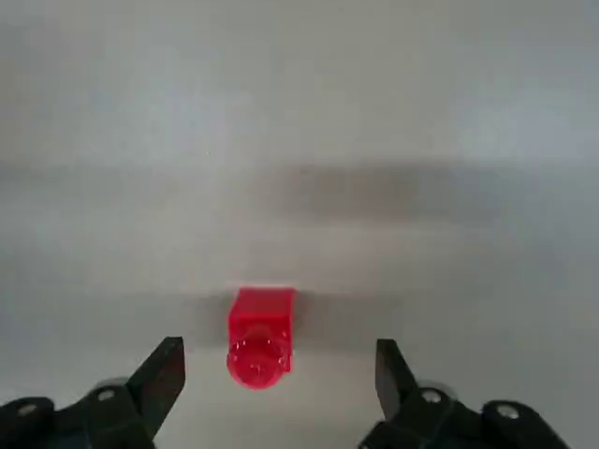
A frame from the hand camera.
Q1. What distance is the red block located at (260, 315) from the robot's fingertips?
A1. 2.0 cm.

